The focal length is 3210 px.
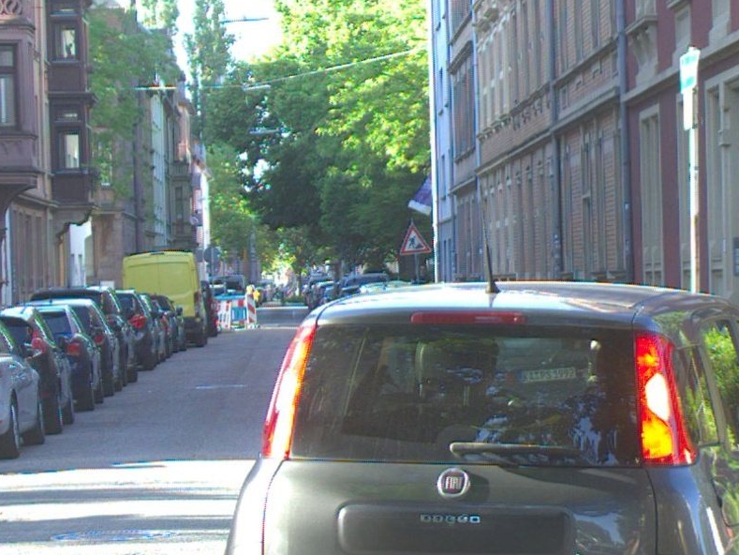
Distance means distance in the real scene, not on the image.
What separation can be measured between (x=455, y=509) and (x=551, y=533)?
291 mm

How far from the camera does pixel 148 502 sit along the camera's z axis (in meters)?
22.4

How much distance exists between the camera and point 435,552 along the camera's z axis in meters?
9.33

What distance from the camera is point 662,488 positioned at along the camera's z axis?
9219 mm

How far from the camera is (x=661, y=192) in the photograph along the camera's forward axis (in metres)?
47.2

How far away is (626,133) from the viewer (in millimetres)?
51913

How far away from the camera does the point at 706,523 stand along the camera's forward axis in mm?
9275

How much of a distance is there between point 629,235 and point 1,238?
72.7 ft

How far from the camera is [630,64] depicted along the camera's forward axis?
51474 mm

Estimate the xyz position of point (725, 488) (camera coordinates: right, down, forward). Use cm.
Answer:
(103, 61, 927)

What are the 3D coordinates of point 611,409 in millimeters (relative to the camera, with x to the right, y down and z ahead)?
(692, 374, 9177)

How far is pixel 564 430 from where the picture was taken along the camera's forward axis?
366 inches

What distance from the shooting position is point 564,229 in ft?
222

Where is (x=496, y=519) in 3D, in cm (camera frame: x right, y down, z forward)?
(37, 69, 923)
